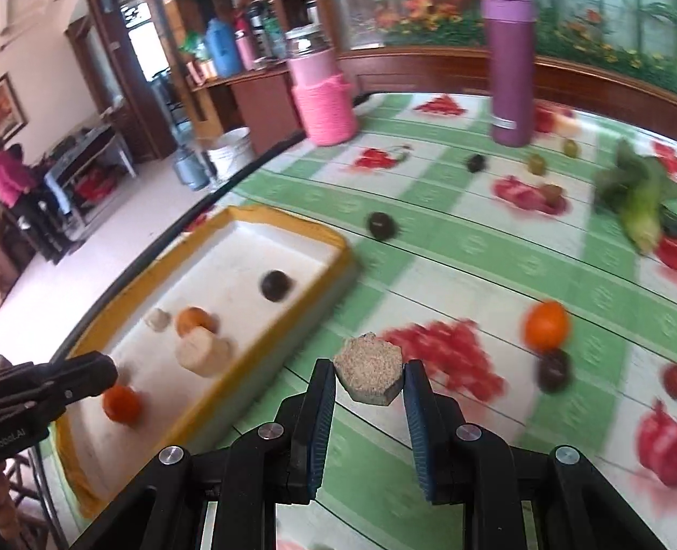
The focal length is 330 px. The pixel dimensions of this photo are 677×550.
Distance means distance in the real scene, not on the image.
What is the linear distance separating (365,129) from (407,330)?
0.370 meters

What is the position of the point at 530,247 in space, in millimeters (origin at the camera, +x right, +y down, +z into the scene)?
(165, -25, 251)

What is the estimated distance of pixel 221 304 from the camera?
29.4 centimetres

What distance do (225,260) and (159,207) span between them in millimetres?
2454

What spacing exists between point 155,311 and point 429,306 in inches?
10.06

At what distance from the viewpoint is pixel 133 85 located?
263.3 centimetres

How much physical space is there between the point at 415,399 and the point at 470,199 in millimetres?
273

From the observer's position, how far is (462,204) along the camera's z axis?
0.309 m

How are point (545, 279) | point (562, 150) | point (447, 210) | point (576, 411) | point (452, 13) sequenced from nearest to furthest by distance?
1. point (576, 411)
2. point (545, 279)
3. point (447, 210)
4. point (562, 150)
5. point (452, 13)

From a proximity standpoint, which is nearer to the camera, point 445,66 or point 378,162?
point 378,162

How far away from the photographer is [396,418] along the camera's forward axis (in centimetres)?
19.0

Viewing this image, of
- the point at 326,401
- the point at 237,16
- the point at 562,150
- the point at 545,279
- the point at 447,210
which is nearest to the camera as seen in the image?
the point at 326,401

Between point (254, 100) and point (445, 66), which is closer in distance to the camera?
point (445, 66)

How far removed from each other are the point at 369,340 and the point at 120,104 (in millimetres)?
4271

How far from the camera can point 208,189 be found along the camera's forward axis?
2272 mm

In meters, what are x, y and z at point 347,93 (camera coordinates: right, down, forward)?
(0.009, -0.260, 0.423)

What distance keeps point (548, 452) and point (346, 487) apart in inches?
4.84

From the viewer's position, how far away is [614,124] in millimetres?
309

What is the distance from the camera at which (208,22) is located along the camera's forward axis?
1314mm

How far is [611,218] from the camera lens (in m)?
0.249

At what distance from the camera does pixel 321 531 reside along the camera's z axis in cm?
15.0

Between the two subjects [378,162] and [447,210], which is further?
[378,162]

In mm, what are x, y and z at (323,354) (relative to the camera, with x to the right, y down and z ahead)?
(-11, 57, 234)
